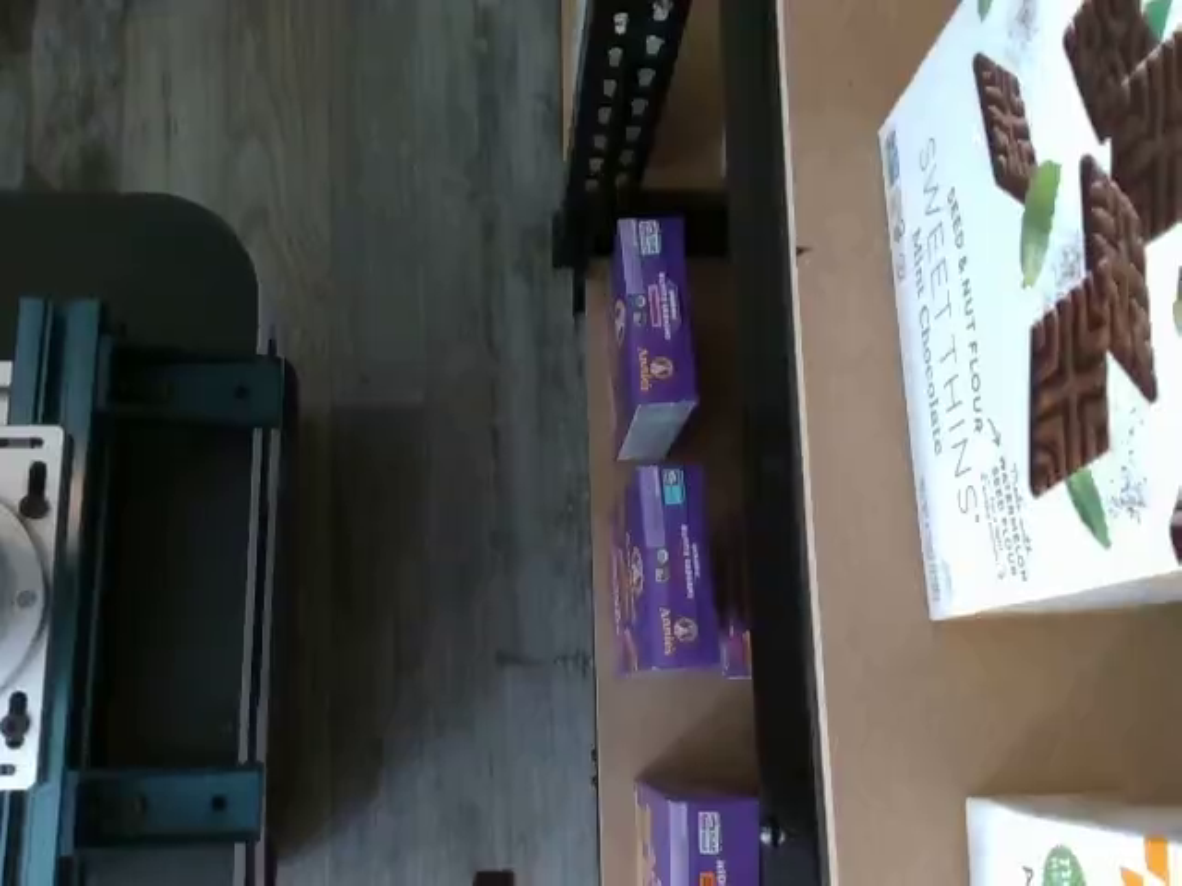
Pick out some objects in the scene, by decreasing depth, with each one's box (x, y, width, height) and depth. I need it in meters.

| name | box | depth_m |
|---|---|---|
| purple box | [611, 218, 87, 242] | 0.760 |
| purple box | [611, 465, 109, 207] | 0.729 |
| black metal shelf frame | [554, 0, 275, 886] | 0.717 |
| purple box | [635, 784, 124, 102] | 0.698 |
| white box | [966, 797, 216, 89] | 0.246 |
| white box | [879, 0, 303, 618] | 0.227 |

